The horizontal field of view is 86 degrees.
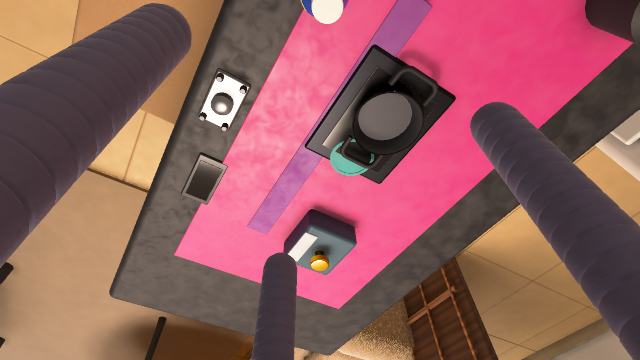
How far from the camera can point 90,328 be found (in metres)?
2.380

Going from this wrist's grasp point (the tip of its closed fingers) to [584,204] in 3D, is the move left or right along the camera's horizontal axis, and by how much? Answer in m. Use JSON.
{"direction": "right", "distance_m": 0.062}

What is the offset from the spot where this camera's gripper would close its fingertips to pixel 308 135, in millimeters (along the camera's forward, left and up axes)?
(489, 20, 69)

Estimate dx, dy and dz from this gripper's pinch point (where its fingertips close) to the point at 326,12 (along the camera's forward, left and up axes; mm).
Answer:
(207, -8, 157)

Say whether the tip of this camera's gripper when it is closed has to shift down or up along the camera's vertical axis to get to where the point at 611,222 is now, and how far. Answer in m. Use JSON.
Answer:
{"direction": "down", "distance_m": 0.021}

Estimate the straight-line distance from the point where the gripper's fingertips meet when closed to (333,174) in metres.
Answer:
0.549

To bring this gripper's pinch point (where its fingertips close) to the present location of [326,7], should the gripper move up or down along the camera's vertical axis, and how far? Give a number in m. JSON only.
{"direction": "up", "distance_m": 0.160}

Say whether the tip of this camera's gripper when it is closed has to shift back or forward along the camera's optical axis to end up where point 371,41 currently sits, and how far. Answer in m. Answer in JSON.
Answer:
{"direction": "forward", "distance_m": 0.390}

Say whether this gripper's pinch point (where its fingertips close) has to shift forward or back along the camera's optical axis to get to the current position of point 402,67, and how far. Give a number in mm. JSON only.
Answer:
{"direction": "forward", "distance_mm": 389}

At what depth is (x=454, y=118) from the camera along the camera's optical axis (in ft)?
2.030

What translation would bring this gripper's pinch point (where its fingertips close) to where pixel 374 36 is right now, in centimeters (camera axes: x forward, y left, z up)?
(38.6, -8.4, 20.7)

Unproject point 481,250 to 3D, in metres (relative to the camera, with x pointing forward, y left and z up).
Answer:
(2.018, -0.940, -0.411)

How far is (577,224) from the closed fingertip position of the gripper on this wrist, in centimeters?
8.9

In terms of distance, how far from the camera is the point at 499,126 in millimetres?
112

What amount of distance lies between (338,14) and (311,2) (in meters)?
0.046

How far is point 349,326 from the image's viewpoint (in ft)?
3.448

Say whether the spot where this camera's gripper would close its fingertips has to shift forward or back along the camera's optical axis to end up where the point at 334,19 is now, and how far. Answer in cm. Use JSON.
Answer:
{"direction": "forward", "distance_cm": 21.2}

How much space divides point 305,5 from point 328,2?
7.0 cm

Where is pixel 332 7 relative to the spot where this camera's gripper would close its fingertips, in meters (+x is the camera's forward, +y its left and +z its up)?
(0.205, -0.014, 0.160)

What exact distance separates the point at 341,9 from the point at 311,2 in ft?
0.156
